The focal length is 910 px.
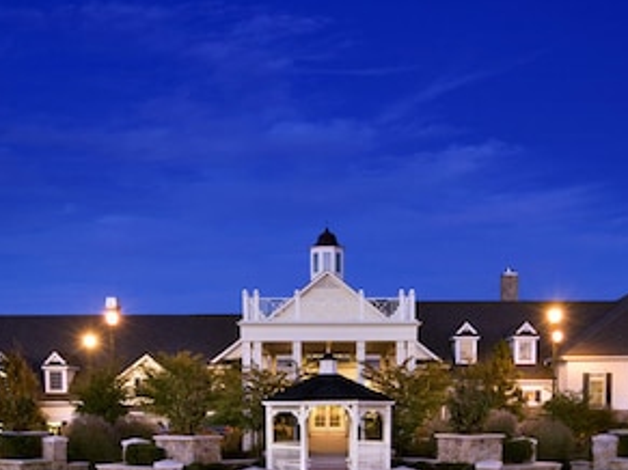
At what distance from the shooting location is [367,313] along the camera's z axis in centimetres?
3583

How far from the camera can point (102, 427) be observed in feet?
102

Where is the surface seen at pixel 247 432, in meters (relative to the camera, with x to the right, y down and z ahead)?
(-2.35, 6.96, 31.41)

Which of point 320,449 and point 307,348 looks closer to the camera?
point 320,449

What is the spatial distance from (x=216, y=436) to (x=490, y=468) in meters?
8.91

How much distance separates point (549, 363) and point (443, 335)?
16.6ft

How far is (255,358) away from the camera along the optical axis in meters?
35.9

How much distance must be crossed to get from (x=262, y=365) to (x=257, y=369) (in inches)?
221

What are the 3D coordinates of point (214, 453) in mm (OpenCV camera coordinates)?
(-3146, 6970, 28333)

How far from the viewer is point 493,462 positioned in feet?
84.1

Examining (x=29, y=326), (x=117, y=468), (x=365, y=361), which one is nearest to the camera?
(x=117, y=468)

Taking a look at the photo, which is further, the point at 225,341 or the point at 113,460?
the point at 225,341

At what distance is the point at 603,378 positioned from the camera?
3855cm

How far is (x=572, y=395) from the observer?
34.5 m

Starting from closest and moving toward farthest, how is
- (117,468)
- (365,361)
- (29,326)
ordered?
1. (117,468)
2. (365,361)
3. (29,326)

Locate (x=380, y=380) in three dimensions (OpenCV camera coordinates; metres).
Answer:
(2.29, 5.01, 30.63)

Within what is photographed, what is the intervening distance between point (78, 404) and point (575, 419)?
1913cm

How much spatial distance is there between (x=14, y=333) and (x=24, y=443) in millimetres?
15104

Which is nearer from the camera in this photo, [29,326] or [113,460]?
[113,460]

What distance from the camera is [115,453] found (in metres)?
30.3

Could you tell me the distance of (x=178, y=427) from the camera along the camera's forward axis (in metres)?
28.4

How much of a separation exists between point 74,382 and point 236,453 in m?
10.0

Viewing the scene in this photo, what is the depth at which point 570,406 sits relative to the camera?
31.9 meters
